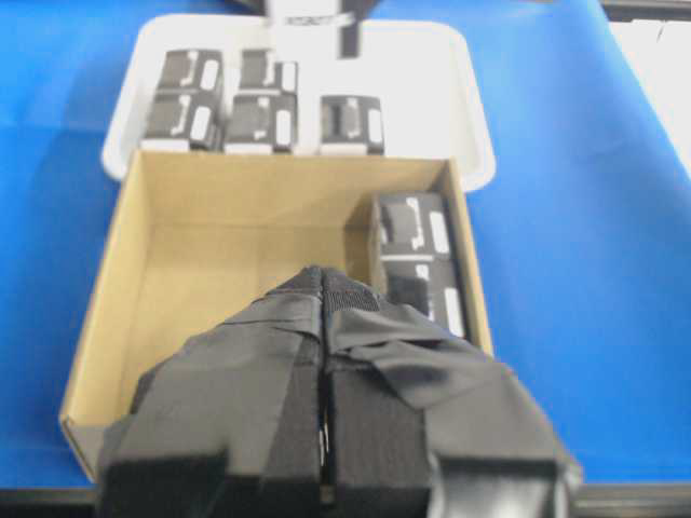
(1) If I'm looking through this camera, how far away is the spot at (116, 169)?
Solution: 49.0 cm.
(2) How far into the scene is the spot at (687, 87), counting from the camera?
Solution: 69.6 cm.
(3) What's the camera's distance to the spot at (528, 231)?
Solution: 49.5 cm.
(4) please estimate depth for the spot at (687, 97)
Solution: 68.3 cm.
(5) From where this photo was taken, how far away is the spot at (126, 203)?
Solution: 40.8 cm.
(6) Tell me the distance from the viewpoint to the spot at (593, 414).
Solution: 39.4 cm.
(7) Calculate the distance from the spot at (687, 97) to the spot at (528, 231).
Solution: 31.8 cm.
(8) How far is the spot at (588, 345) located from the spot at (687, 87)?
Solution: 40.5 cm.
